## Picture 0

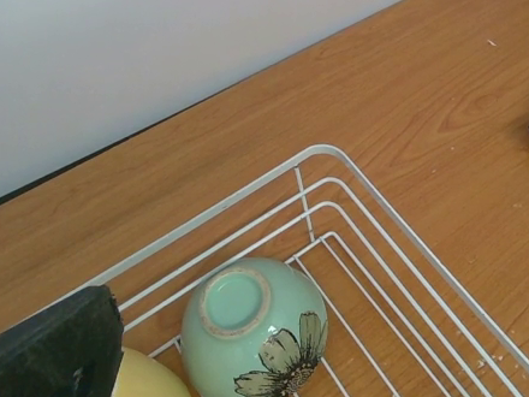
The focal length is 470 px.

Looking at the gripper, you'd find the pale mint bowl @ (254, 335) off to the left in this shot.
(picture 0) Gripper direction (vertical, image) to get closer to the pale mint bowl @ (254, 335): down.
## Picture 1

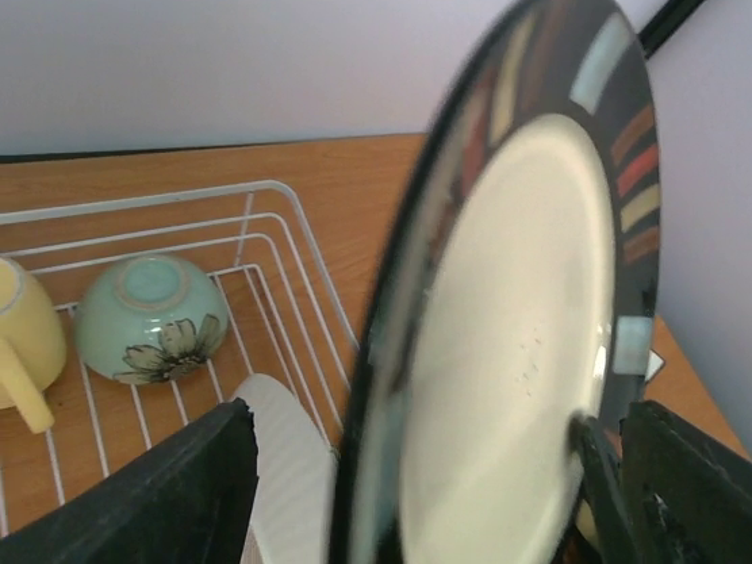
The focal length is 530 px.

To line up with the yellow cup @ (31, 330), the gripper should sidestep left.
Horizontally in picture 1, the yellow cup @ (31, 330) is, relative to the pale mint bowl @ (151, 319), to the left.
